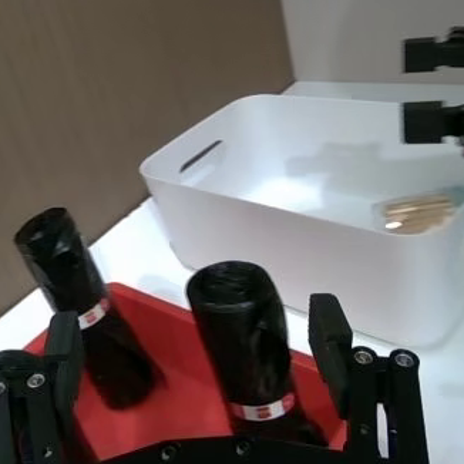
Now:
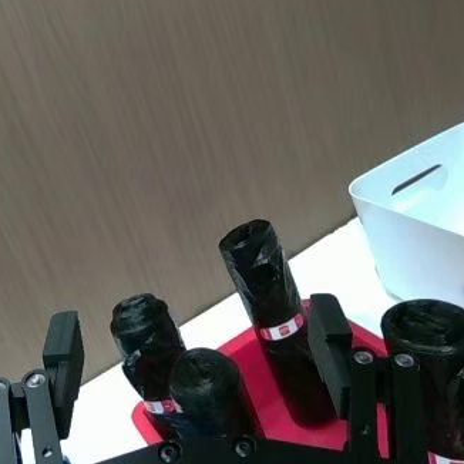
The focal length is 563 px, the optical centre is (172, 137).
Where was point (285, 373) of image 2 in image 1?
[94, 361]
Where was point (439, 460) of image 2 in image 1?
[246, 409]
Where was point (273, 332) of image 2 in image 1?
[80, 321]
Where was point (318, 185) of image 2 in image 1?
[110, 170]
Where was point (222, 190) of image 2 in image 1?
[13, 183]
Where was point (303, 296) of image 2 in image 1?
[107, 280]
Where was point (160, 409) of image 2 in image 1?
out of view
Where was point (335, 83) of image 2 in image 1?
[120, 67]
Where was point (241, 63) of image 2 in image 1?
[24, 48]
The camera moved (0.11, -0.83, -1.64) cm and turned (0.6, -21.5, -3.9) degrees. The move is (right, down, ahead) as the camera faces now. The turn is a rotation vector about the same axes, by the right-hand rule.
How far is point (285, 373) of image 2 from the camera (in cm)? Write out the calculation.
In image 1: (94, 361)
Lens distortion: small
Corrected for the turn = (94, 361) rotated by (-0.6, 21.5, 3.9) degrees = (292, 373)
Disparity in x = 292 − 285 = 7 px, too small to triangulate
Depth by eye ≈ 41.5 cm
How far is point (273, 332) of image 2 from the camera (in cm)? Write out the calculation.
In image 1: (80, 321)
Lens distortion: small
Corrected for the turn = (80, 321) rotated by (-0.6, 21.5, 3.9) degrees = (281, 329)
Disparity in x = 281 − 273 = 8 px, too small to triangulate
Depth by eye ≈ 40.9 cm
